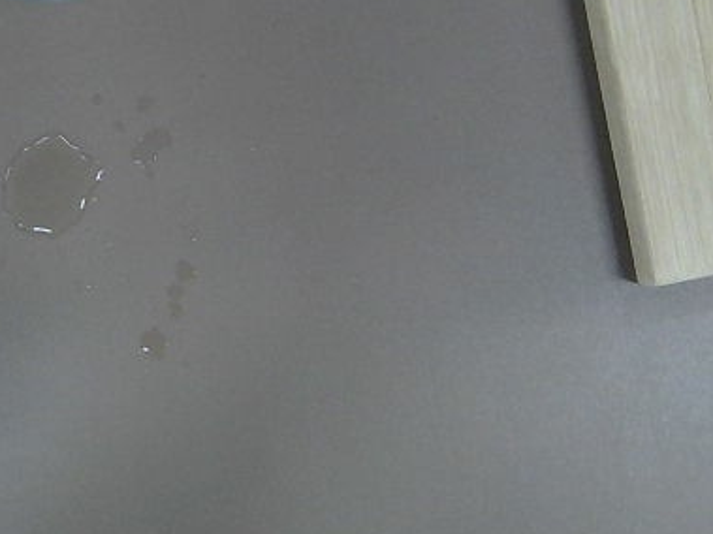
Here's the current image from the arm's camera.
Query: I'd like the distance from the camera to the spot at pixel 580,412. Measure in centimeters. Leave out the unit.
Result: 41.4
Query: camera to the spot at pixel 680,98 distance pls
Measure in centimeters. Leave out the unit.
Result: 39.6
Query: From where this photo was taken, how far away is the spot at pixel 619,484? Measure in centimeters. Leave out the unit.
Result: 41.7
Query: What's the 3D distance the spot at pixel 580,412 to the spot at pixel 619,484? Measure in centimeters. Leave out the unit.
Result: 3.9
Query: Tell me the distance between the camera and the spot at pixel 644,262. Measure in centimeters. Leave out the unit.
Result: 40.1
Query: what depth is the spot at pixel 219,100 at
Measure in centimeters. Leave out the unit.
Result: 39.3
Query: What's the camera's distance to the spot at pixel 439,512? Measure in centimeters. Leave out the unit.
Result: 40.9
